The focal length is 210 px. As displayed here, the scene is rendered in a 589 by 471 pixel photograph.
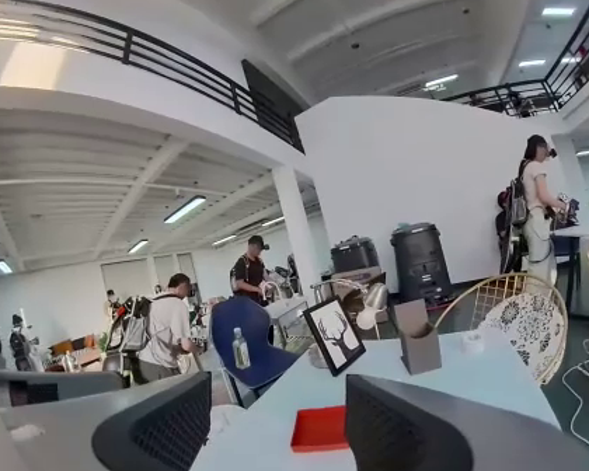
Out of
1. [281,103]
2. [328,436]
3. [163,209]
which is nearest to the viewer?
[328,436]

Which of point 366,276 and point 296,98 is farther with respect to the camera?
point 296,98

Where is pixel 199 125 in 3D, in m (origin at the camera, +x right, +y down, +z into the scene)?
(-0.844, -1.040, 1.796)

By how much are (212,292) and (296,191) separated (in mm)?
3584

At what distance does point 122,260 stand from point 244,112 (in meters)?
4.721

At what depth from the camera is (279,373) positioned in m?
0.929

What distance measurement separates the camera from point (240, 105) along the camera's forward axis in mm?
2739

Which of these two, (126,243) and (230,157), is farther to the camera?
(126,243)

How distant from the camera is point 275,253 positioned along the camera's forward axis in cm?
545.7

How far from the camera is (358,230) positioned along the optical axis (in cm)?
321.5

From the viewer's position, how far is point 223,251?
5.180 meters

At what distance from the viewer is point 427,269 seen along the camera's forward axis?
2.196 metres

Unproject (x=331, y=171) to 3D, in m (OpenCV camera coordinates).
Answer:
(0.601, -1.041, 3.453)

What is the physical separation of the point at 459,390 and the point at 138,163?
3.199 metres

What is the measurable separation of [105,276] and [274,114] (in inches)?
210.99

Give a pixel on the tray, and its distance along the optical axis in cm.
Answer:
[320,429], 29.8 cm

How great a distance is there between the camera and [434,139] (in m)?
2.688

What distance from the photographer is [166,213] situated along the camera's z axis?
3.909 m
